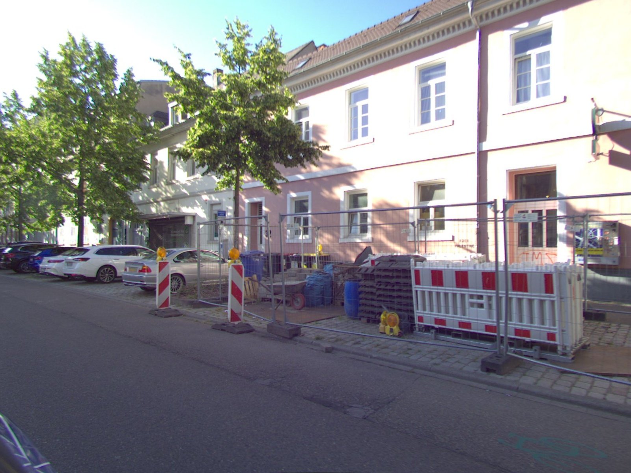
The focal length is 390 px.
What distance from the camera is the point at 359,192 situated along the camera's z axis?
48.3ft

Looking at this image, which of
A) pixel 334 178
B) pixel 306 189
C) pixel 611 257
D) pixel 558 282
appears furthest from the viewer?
pixel 306 189

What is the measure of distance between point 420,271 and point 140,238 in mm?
25163

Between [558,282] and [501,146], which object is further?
[501,146]

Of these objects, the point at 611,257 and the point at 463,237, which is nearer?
the point at 611,257

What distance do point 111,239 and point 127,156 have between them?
11913 millimetres

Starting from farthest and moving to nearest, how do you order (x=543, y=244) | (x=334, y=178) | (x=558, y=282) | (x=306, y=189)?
1. (x=306, y=189)
2. (x=334, y=178)
3. (x=543, y=244)
4. (x=558, y=282)

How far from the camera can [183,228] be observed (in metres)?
24.4

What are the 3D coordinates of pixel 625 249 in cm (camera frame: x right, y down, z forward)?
(741, 30, 928)

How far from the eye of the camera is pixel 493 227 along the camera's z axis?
11323mm

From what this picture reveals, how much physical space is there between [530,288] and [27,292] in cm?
1493

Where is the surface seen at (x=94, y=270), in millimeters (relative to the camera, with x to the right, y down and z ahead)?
(-8402, 1279, 15142)

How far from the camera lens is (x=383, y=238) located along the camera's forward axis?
542 inches

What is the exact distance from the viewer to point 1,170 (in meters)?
22.2

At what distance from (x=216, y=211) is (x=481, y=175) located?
1214 centimetres

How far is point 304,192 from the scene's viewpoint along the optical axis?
16.4 metres

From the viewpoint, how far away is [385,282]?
280 inches

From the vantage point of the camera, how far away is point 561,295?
4.79 meters

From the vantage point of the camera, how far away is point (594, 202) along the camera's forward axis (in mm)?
9686

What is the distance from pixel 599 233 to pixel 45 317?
1267 cm

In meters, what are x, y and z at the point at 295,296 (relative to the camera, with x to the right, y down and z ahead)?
(-0.45, 1.30, 8.83)

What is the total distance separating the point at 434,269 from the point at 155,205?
74.7ft
